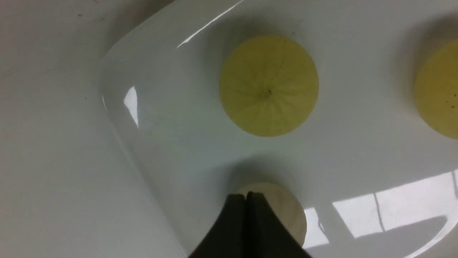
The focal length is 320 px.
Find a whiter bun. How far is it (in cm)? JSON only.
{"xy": [287, 211], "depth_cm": 19.2}
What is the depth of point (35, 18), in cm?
20.1
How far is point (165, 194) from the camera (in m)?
0.221
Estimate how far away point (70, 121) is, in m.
0.213
